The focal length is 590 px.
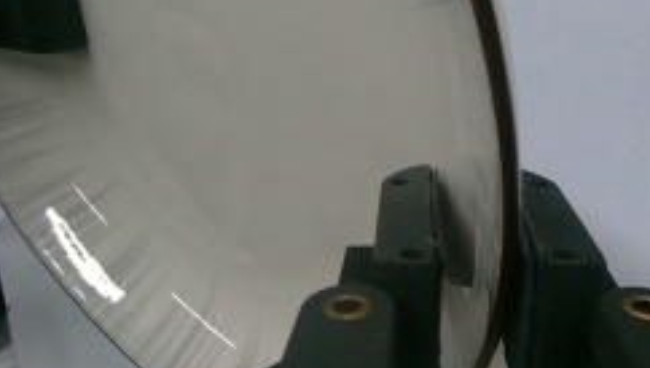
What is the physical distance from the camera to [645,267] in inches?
7.34

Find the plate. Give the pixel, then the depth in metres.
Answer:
(253,84), 0.157 metres

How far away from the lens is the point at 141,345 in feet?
0.65

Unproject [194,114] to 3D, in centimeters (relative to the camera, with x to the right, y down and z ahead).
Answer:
(-3.6, -2.0, 17.7)

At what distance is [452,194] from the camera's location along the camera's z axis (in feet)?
0.34

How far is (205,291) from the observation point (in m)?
0.19

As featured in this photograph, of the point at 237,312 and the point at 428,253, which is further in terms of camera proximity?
the point at 237,312

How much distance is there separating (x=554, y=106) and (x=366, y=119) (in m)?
0.17

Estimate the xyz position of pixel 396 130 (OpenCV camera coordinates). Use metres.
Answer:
(0.015, -0.011, 0.117)

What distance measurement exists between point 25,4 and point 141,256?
0.272ft

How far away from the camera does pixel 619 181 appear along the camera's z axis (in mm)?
218

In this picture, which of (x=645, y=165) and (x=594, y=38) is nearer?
(x=645, y=165)

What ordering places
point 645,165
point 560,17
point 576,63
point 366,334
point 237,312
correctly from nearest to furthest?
point 366,334
point 237,312
point 645,165
point 576,63
point 560,17

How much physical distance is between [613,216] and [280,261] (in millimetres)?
127

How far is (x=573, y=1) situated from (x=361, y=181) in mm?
259

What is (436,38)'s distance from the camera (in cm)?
9.8

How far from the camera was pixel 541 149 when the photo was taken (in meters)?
0.25

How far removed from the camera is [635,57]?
0.885ft
